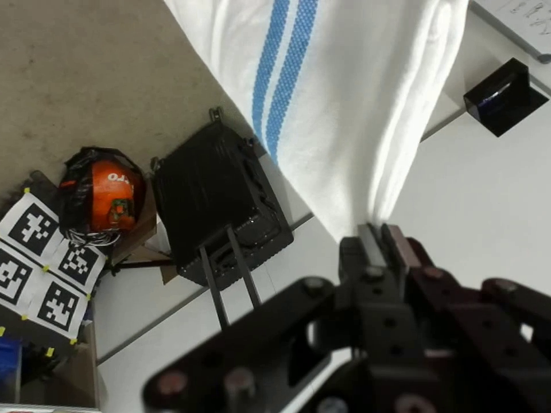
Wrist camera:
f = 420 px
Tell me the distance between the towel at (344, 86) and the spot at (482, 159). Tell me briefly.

Around 1.35 m, point to point.

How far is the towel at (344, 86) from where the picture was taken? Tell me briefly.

Approximately 0.20 m.

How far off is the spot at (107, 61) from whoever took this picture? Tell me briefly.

Its depth is about 1.36 m.

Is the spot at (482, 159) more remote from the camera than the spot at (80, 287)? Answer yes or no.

No

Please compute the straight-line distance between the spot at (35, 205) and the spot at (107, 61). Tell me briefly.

Estimated: 0.60 m.

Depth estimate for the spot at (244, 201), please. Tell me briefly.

About 1.59 m from the camera.

